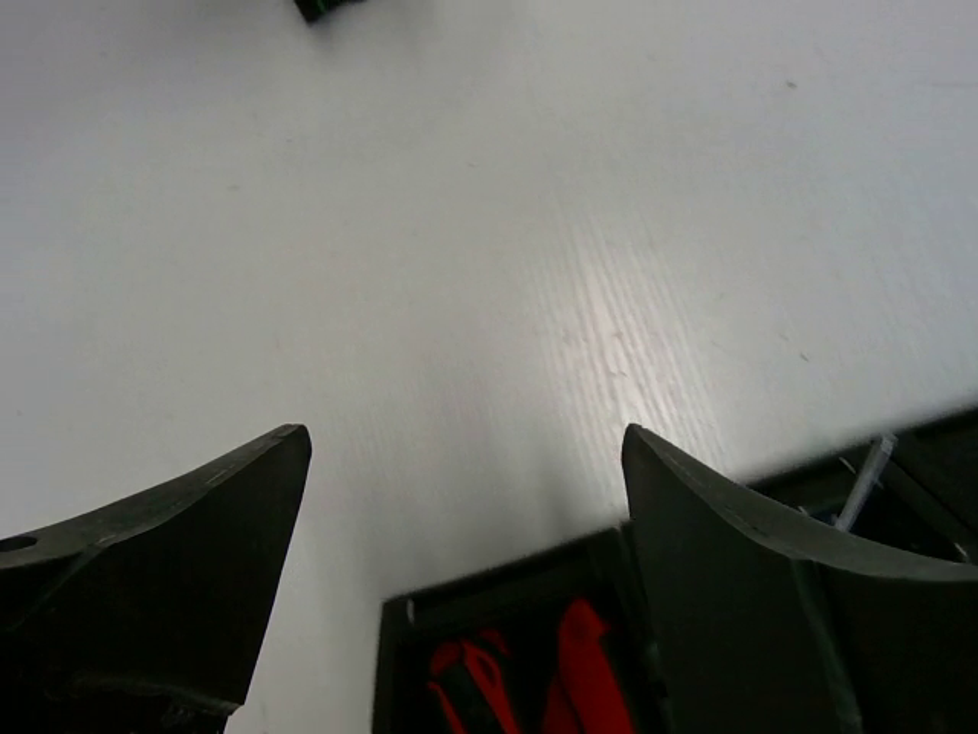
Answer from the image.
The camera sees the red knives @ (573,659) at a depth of 26.4 cm.
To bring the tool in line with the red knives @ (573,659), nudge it right.
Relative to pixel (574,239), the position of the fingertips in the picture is lower.
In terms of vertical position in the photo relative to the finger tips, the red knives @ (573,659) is further down.
